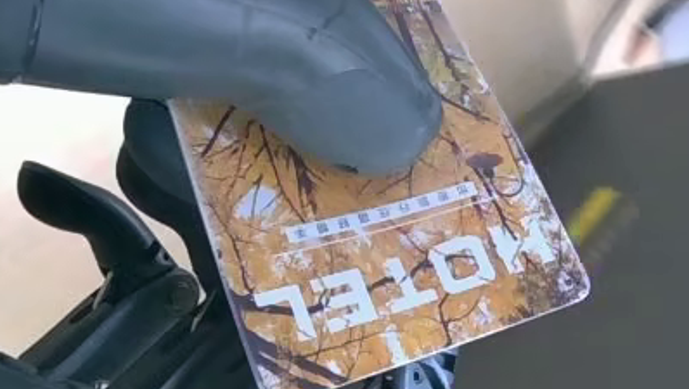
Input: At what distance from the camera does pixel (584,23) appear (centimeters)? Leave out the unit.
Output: 57.1
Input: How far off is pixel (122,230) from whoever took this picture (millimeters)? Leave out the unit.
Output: 156
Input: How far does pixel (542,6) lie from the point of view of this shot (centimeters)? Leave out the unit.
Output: 52.7
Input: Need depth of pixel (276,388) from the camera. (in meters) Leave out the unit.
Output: 0.105
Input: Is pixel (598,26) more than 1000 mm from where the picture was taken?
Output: no
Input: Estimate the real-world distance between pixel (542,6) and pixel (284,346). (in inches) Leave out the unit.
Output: 18.5
